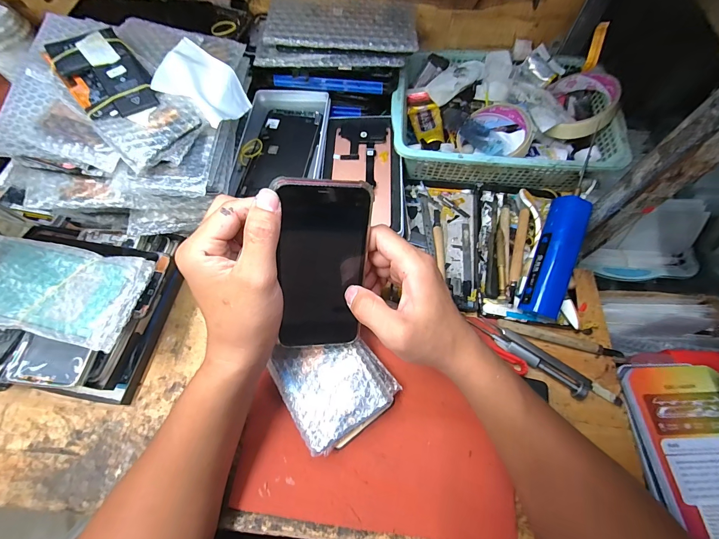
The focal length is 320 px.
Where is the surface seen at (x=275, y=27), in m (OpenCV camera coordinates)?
(-0.091, -0.263, 0.346)

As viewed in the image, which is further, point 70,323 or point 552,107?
point 552,107

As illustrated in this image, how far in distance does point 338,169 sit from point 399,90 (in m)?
0.13

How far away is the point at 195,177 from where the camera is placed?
28.9 cm

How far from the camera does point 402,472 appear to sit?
11.51 inches

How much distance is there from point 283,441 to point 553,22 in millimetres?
569

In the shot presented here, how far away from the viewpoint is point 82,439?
1.032 ft

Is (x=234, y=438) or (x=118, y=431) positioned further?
(x=118, y=431)

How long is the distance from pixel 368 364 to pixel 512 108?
347mm

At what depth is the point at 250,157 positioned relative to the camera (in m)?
0.39

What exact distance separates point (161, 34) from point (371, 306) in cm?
36.0

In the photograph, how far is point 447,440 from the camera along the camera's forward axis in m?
0.30

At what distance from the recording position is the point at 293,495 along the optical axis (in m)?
0.29

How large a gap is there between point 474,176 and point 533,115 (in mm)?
99

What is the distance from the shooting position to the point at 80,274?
0.993 feet

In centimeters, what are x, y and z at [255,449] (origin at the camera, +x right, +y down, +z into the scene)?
(-10.1, 17.4, 30.7)

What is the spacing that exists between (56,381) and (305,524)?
26.5 cm

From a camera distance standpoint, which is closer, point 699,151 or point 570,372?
point 699,151

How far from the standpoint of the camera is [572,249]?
0.33 meters

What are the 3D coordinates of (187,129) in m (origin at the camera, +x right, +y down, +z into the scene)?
(-0.155, -0.126, 0.287)

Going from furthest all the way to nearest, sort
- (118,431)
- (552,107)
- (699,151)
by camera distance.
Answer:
(552,107) > (118,431) > (699,151)

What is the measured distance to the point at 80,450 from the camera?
31.1cm

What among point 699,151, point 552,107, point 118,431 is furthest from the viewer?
point 552,107
